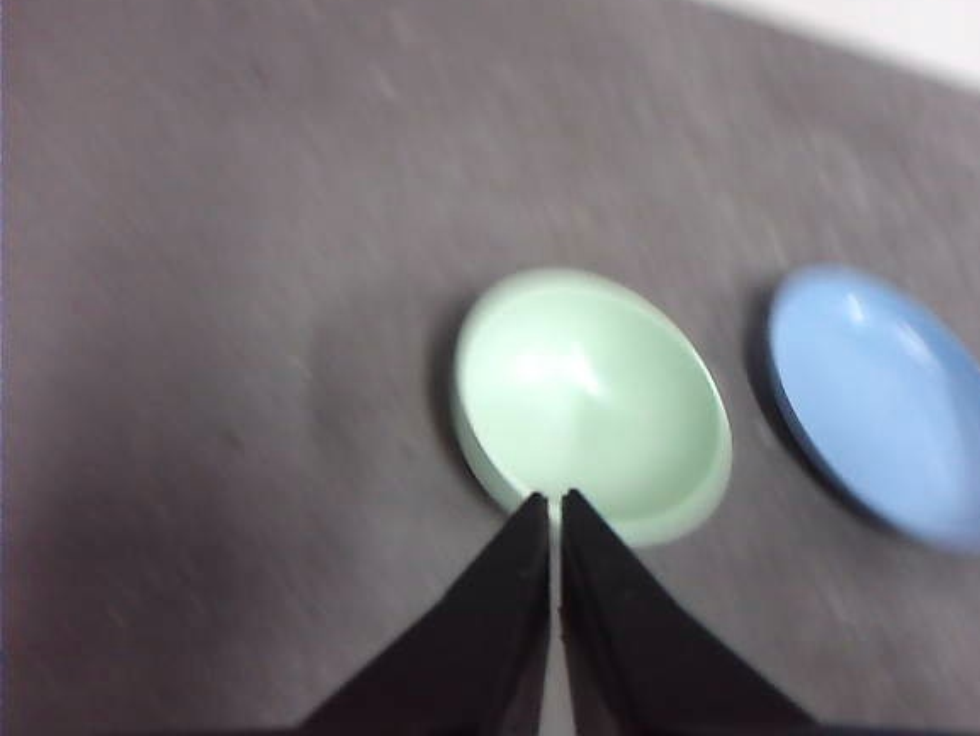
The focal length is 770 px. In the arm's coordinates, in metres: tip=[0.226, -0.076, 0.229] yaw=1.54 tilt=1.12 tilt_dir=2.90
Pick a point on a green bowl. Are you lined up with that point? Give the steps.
Green bowl: at (583, 391)
Where the gripper would land if lowered vertically: below the image
Gap right in the image ≈ 0.097 m
Gap up in the image ≈ 0.185 m
Image right, in the arm's axes = (cos(yaw), sin(yaw)) = (cos(1.54), sin(1.54)) = (0.031, 1.000)
Image up, in the arm's axes = (-sin(yaw), cos(yaw)) = (-1.000, 0.031)
Move = gap right * image right + gap up * image up = 0.097 * (0.031, 1.000) + 0.185 * (-1.000, 0.031) = (-0.182, 0.103) m
Target = tip + move = (0.226, -0.076) + (-0.182, 0.103) = (0.044, 0.027) m
Distance to move = sqrt((-0.182)^2 + 0.103^2) = 0.209 m
Lined up (within 0.02 m)? 0.209 >= 0.02, so no
